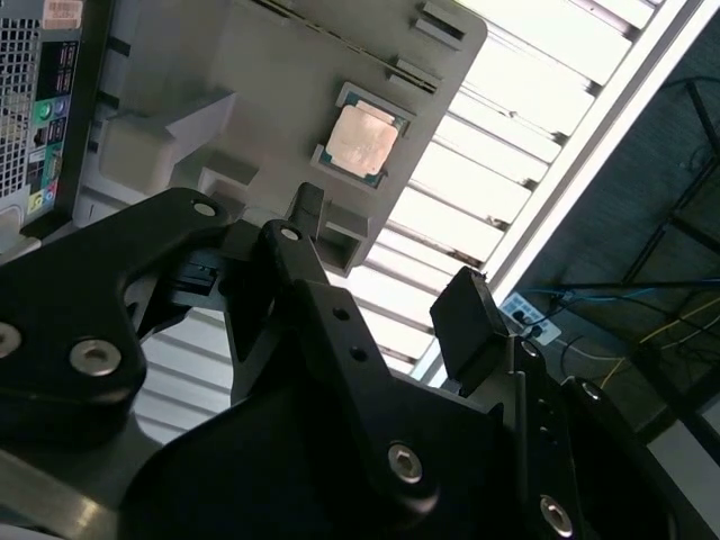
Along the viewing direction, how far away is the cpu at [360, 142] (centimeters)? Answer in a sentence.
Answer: The z-distance from the camera to the cpu at [360, 142] is 31.8 centimeters.
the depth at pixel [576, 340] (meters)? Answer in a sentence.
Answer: Along the camera's viewing axis, pixel [576, 340] is 1.431 meters out.
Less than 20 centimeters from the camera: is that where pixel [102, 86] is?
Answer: no
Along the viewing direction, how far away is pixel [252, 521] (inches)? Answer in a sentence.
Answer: From the viewpoint of this photo, pixel [252, 521] is 2.2 inches away.
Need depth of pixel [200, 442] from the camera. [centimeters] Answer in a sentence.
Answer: In camera coordinates, pixel [200, 442] has a depth of 6.1 centimeters.
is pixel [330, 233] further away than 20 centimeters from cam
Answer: yes
